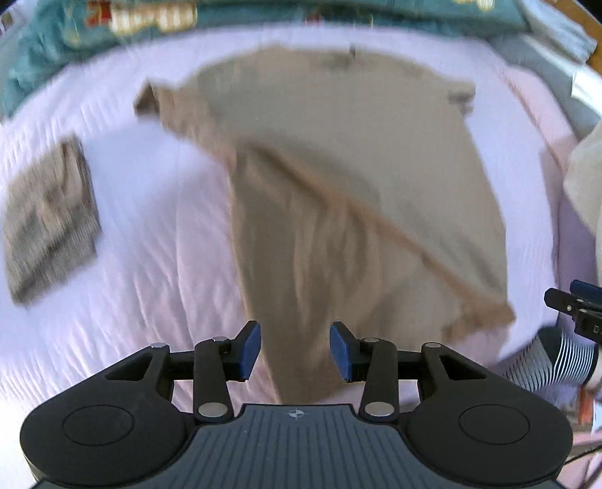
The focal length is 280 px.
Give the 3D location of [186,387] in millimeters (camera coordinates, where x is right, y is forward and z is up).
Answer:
(-134, 286, -147)

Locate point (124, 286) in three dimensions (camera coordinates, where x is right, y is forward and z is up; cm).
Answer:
(-22.4, 30.6, -3.1)

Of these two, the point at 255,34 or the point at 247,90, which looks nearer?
the point at 247,90

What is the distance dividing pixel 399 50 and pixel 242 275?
0.661 m

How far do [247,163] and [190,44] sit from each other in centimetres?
41.1

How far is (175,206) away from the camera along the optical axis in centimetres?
34.6

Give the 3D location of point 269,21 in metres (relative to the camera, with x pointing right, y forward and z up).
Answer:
(-0.074, 0.468, 0.548)

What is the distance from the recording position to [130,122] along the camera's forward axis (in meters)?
0.384

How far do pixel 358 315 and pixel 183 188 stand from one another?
28.2cm

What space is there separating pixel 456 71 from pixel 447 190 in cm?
45.9

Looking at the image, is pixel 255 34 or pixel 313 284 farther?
pixel 255 34

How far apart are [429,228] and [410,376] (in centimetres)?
32.4

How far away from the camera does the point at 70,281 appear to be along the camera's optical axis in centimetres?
29.5

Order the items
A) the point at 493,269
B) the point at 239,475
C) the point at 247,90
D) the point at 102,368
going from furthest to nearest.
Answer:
the point at 247,90 → the point at 493,269 → the point at 102,368 → the point at 239,475

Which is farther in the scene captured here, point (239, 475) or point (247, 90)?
point (247, 90)

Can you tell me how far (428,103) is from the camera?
0.445m

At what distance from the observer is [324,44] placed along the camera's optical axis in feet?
1.629

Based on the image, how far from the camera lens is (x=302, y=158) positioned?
377mm

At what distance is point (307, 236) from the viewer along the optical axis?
1.103 ft

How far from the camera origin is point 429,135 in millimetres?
423

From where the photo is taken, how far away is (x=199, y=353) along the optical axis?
8.7cm

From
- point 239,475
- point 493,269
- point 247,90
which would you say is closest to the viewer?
point 239,475

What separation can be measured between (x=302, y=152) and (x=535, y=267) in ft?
1.523
